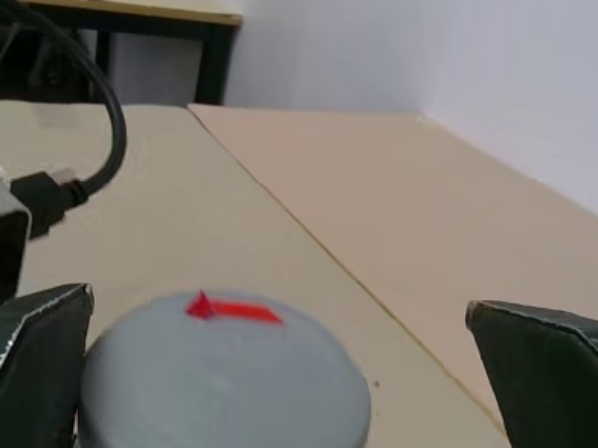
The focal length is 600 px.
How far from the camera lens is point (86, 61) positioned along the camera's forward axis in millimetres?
216

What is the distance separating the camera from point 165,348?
8.8 cm

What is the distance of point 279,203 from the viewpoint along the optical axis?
56.6 cm

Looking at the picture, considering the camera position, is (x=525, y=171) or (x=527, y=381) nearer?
(x=527, y=381)

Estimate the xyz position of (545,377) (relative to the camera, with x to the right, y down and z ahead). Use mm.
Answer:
(33, 21, 83)

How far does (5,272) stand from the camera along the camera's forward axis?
0.15 metres

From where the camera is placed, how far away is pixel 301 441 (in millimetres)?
85

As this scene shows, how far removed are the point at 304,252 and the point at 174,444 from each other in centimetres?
42.0

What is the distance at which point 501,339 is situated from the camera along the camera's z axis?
3.72 inches

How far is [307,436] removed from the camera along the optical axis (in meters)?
0.09

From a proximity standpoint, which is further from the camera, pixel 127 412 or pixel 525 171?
pixel 525 171

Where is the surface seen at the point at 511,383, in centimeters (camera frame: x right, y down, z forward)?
(3.2, 2.4, 9.1)

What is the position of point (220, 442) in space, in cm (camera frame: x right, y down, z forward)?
(-1.0, 2.8, 7.6)

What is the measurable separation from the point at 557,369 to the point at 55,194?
146mm

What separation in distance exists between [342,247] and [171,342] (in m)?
0.43

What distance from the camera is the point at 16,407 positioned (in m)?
0.07

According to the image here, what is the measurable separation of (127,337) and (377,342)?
0.33m

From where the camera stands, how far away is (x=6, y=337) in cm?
7.0

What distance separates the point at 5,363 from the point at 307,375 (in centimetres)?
4.5
